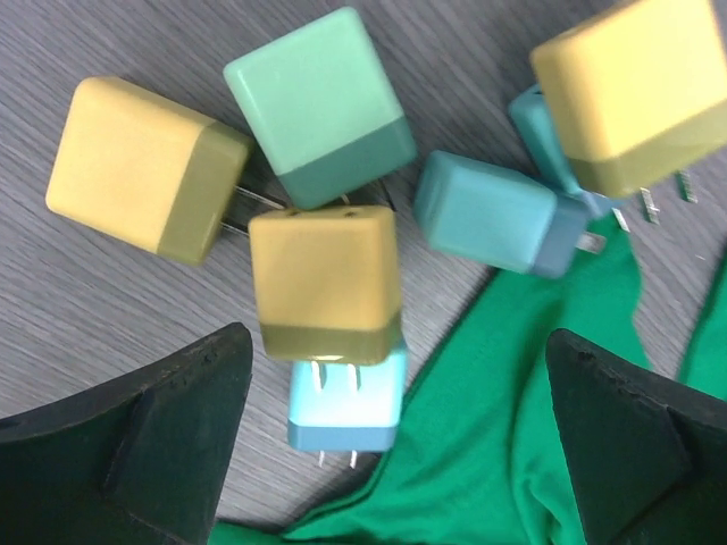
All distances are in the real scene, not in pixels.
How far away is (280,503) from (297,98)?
0.178 m

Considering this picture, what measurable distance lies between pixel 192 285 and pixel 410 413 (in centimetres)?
10.2

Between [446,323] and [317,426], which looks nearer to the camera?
[317,426]

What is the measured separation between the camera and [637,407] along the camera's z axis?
8.5 centimetres

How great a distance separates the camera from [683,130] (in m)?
0.120

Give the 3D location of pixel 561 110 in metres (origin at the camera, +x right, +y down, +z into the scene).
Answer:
(0.054, -0.044, 0.129)

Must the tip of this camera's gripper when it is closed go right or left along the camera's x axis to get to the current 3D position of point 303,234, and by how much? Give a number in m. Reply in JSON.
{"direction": "left", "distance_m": 0.027}

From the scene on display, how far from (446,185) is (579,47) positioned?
4.8 cm

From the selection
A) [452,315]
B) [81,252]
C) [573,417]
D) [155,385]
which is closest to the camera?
[155,385]

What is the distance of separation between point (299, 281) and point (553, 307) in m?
0.099

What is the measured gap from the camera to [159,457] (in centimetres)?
9.6

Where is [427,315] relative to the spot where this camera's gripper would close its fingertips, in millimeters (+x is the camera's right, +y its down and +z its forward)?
(15, -2, 46)

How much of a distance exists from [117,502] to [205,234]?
3.23 inches

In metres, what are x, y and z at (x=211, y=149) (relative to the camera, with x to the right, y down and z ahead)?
(-0.041, -0.034, 0.139)

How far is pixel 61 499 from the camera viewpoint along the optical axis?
7.1 cm

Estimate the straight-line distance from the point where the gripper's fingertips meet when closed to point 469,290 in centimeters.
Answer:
5.5

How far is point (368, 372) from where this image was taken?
0.168m

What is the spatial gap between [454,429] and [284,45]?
0.544 feet

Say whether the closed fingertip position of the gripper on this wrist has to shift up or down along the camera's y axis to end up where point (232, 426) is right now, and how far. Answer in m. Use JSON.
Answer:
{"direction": "down", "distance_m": 0.023}

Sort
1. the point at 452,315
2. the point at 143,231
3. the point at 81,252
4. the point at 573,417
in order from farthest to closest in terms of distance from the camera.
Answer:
the point at 452,315
the point at 81,252
the point at 143,231
the point at 573,417

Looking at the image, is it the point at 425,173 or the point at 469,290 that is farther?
the point at 469,290

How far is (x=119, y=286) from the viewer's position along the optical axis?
17.8 cm

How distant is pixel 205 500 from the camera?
0.116 meters

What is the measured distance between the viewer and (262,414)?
206 millimetres

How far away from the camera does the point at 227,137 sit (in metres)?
0.141

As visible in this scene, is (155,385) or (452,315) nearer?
(155,385)

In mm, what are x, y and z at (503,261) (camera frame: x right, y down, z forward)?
(42, -3, 144)
